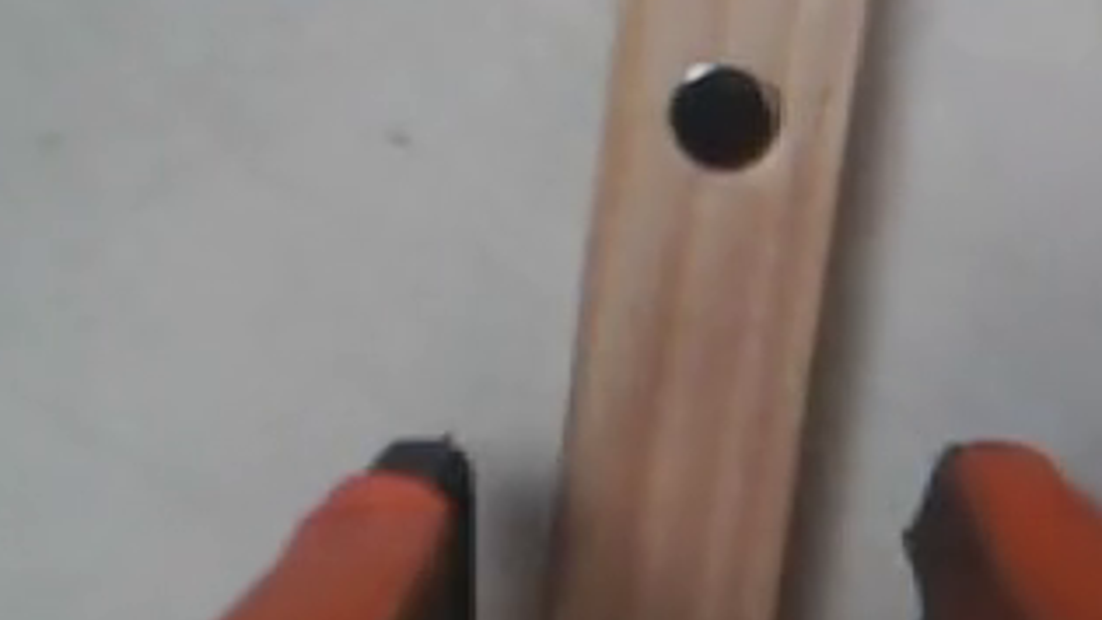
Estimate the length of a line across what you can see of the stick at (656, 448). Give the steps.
True size ≈ 1.6 cm
Edge pixels: (566, 437), (795, 466)
Size in pixels = √((795 − 566)² + (466 − 437)²) = 231 px
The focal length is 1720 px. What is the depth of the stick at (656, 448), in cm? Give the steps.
Distance = focal length × true size / size in pixels = 1720 × 1.6 / 231 = 11.9 cm
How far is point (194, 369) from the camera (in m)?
0.128
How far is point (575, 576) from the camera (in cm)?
12.2
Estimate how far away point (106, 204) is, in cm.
12.5
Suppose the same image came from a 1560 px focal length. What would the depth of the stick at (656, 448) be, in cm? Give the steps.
Distance = focal length × true size / size in pixels = 1560 × 1.6 / 231 = 10.8 cm
